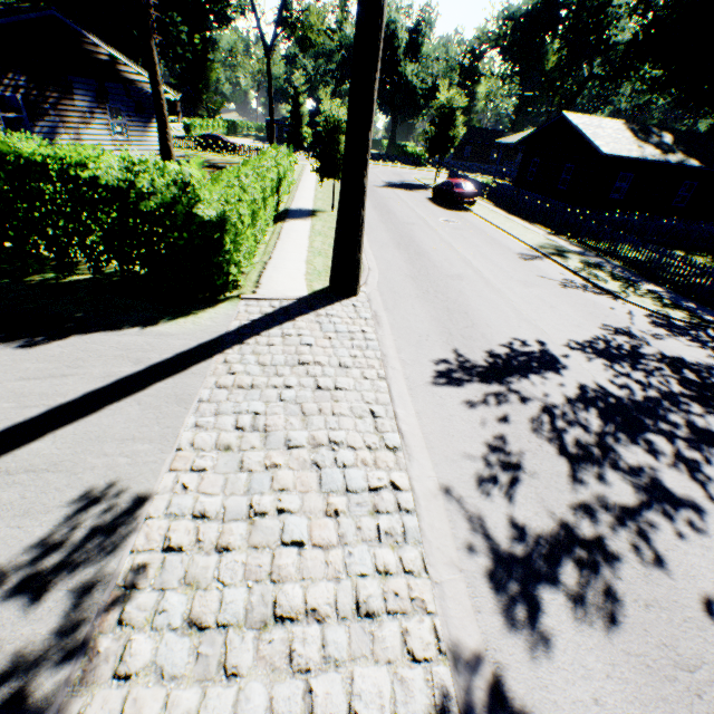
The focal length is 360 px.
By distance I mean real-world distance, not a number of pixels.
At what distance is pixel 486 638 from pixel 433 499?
5.02ft

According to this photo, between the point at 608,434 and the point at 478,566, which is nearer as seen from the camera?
the point at 478,566

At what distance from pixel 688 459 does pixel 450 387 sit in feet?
13.2

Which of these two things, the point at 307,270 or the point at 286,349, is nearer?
the point at 286,349

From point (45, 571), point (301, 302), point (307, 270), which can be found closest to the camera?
point (45, 571)

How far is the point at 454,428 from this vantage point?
5.90 m

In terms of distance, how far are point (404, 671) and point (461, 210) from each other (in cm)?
2659

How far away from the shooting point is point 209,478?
4574mm

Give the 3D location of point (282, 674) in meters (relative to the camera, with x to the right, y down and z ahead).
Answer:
(-0.62, 2.67, 3.01)

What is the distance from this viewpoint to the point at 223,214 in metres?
8.20

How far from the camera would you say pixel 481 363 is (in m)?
7.77

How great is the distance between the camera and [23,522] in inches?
152

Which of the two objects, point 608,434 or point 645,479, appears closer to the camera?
point 645,479

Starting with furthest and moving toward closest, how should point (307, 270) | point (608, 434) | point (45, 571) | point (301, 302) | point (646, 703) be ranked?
point (307, 270), point (301, 302), point (608, 434), point (45, 571), point (646, 703)

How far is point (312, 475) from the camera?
15.5ft

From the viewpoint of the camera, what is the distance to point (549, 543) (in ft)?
14.3

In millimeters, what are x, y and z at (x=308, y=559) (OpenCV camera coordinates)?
(-519, 2164, 3814)

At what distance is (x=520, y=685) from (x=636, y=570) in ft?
7.02

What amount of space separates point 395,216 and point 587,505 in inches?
727

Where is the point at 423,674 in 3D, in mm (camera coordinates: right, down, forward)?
(584, 2794, 3143)

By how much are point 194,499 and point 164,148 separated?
2021 cm

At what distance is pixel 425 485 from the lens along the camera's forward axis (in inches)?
191

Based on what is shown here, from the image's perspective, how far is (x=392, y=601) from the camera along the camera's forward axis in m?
3.59
